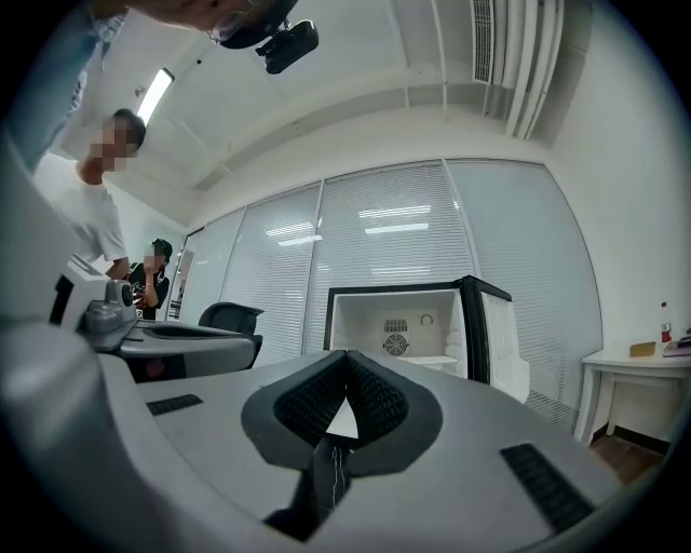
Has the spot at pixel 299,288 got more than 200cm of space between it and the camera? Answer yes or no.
No.
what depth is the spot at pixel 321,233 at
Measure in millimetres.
Approximately 1294mm.
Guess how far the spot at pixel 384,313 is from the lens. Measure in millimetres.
Approximately 655mm.
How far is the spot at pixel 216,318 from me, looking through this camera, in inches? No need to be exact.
Approximately 22in.
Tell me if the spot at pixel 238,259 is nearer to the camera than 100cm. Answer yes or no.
No.
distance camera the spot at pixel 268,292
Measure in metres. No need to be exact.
Approximately 1.30m.
